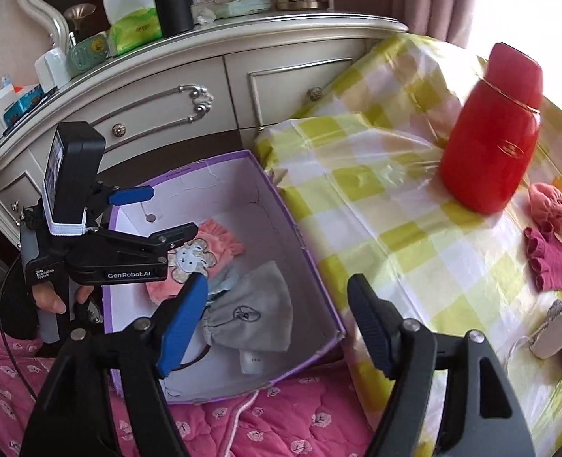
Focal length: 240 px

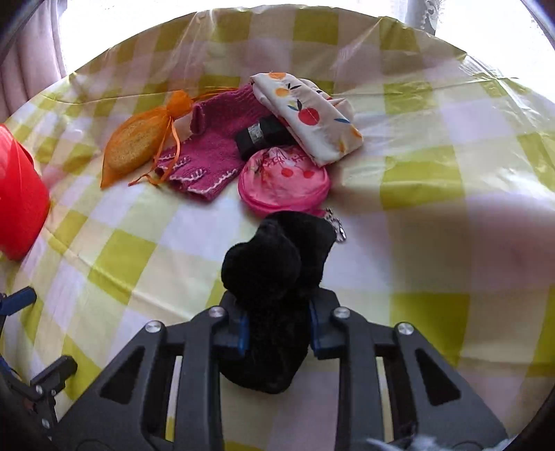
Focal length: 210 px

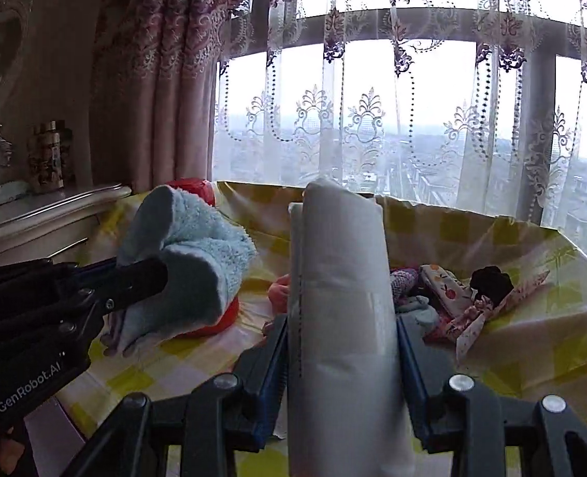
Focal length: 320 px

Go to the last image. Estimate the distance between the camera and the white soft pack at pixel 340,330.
Roughly 0.093 m

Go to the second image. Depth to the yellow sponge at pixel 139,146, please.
Roughly 0.194 m

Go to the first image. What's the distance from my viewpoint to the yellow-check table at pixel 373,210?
Roughly 0.278 m

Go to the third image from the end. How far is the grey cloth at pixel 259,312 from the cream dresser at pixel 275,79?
Roughly 0.360 m

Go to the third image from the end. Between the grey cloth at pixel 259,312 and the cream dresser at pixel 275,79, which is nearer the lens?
The grey cloth

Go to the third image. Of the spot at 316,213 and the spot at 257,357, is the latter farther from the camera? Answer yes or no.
No

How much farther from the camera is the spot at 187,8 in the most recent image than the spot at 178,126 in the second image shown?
0.338 m

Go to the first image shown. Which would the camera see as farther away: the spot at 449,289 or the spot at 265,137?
The spot at 265,137

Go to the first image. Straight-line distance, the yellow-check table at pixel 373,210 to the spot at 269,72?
Roughly 0.276 m

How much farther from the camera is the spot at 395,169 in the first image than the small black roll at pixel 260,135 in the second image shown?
0.147 m

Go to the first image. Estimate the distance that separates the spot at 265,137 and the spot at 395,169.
Roughly 0.201 m

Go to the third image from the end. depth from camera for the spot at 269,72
Roughly 0.340 m

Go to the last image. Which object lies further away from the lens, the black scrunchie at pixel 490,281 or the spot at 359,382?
The black scrunchie at pixel 490,281

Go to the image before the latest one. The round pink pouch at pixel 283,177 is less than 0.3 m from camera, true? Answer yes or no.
Yes

